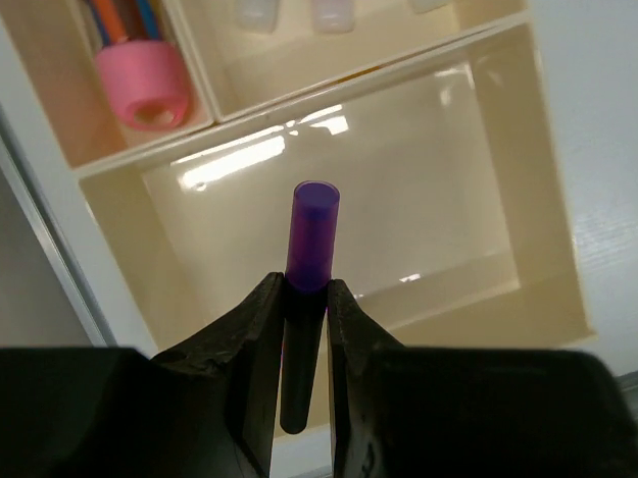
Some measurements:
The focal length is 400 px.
- which nearer the purple cap at <311, 232> vs the pink cylinder at <143, 85>: purple cap
- depth reading for point <249, 151> (centimeters): 25.2
- point <81, 74> camera depth (centimeters): 22.0
